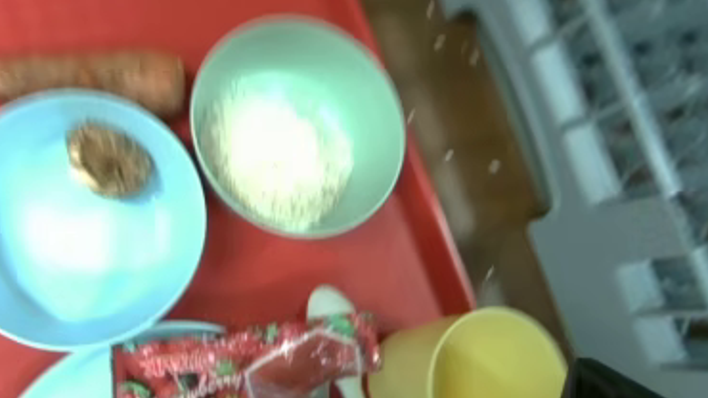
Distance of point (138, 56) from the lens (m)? 0.310 meters
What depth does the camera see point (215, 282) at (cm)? 33.7 centimeters
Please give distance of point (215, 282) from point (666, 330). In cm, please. 25.1 centimeters
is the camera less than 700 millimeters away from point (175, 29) yep
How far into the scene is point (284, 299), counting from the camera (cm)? 35.1 centimeters
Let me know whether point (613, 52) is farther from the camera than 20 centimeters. yep
